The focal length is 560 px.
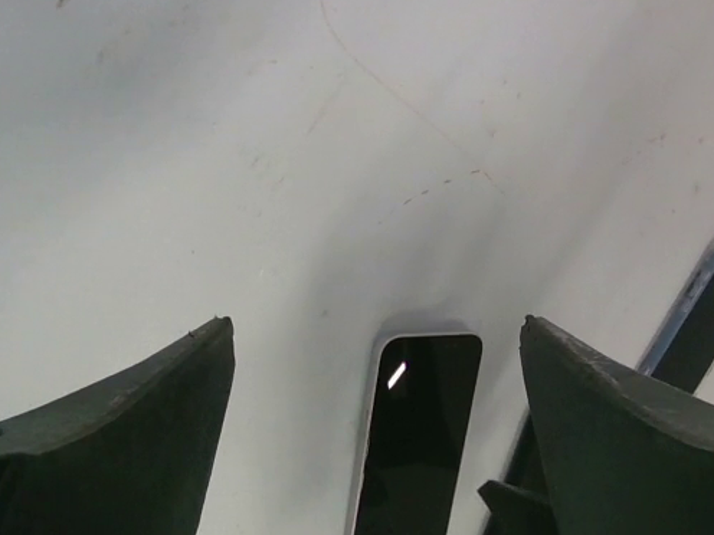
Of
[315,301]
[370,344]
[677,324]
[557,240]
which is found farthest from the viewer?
[677,324]

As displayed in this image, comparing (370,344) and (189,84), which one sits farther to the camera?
(370,344)

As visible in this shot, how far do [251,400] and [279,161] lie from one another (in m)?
0.116

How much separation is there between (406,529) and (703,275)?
0.998ft

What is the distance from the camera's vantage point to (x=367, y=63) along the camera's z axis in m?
0.266

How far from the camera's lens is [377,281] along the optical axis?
0.295 metres

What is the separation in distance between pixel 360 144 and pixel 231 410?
0.468 feet

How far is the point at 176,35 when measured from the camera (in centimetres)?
22.5

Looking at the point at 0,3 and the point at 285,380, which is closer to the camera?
the point at 0,3

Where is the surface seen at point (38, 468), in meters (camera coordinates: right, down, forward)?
(-0.037, 0.024, 0.067)

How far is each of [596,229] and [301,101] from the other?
222mm

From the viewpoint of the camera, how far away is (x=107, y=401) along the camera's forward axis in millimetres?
92

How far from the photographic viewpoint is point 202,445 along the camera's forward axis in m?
0.125

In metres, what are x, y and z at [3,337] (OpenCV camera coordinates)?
(-0.136, 0.027, 0.221)

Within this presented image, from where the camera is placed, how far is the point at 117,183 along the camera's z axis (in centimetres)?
22.8

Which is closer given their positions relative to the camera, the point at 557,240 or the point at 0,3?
the point at 0,3

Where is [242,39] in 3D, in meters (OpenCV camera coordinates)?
(-0.048, -0.096, 0.237)

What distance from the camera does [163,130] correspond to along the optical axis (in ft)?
0.758

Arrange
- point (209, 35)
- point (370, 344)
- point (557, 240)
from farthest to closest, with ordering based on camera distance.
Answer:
1. point (557, 240)
2. point (370, 344)
3. point (209, 35)

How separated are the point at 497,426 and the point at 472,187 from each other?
15.9 cm

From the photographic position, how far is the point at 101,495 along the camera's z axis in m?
0.082

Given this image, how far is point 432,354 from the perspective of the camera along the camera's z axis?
31.7 centimetres

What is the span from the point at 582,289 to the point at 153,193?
27.8cm
